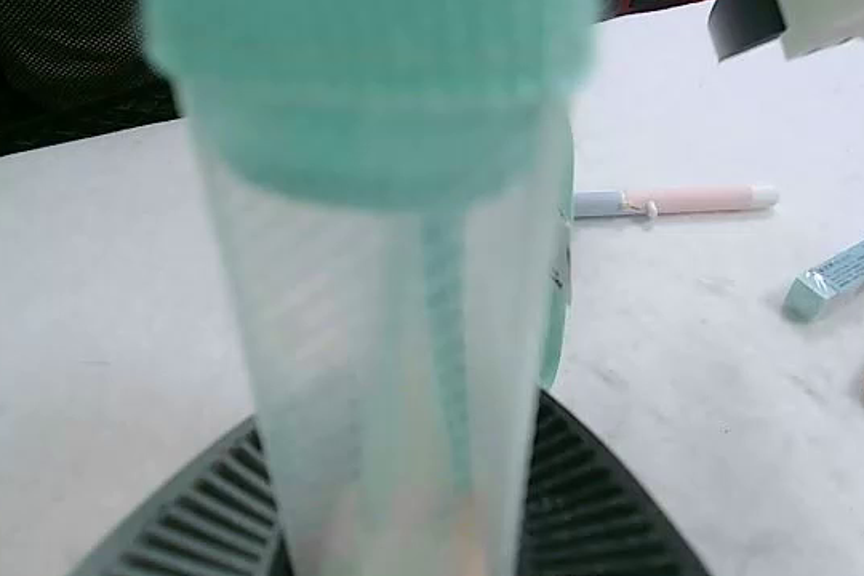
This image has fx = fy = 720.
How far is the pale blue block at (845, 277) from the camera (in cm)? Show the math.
Real size ≈ 1.6 cm
Opposite edges: (833, 256), (855, 294)
Size in pixels = √((855 − 833)² + (294 − 256)²) = 44 px
Depth = focal length × real size ÷ size in pixels = 720 × 1.6 ÷ 44 = 26.2 cm
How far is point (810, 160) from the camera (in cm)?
33.1
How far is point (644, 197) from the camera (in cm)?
32.1
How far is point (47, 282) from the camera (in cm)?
34.3
